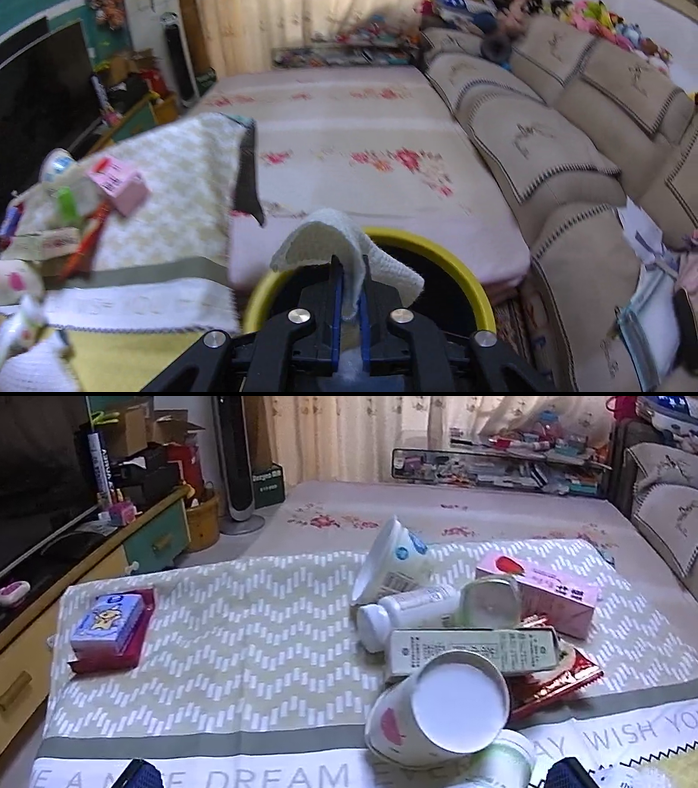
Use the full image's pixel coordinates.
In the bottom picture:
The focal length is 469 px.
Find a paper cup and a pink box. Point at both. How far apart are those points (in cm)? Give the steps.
Paper cup: pixel (438, 716), depth ~ 22.7 cm
Pink box: pixel (549, 586), depth ~ 40.6 cm
Gap across the image ~ 16.7 cm
Depth gap = 40.6 - 22.7 = 17.9 cm
Straight-line distance = sqrt(gap across the image**2 + depth gap**2) = sqrt(16.7**2 + 17.9**2) = 24.5 cm
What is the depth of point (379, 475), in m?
2.74
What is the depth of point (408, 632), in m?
0.30
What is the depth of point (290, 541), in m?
1.86
